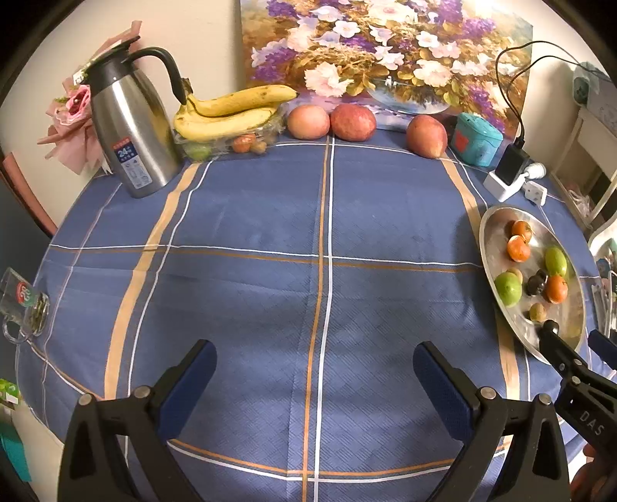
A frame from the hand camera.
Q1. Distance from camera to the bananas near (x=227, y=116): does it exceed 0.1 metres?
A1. yes

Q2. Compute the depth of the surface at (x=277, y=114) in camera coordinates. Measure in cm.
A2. 32.2 centimetres

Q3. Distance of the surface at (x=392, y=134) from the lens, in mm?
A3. 386 millimetres

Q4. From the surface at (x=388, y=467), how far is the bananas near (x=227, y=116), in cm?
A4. 52.2 centimetres

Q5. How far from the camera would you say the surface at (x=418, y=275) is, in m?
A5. 0.233 metres

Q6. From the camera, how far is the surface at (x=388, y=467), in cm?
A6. 14.2 centimetres

